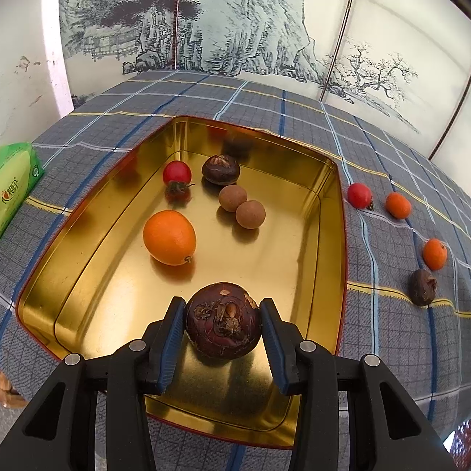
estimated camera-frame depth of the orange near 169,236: 14.2 centimetres
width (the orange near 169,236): 3.6 centimetres
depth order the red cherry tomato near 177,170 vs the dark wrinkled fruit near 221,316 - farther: the red cherry tomato
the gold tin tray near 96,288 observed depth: 14.8 centimetres
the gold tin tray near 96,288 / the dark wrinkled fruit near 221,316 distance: 10.5 centimetres
